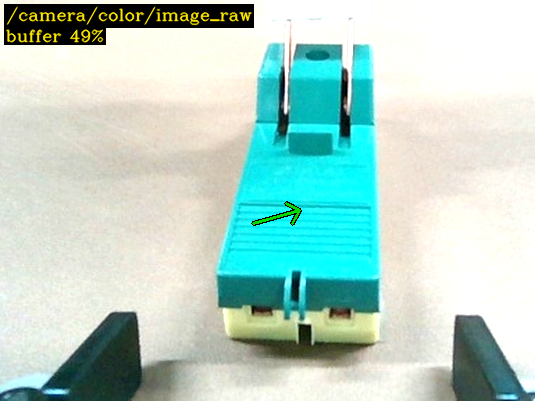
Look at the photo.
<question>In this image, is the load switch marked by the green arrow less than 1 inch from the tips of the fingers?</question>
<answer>No.</answer>
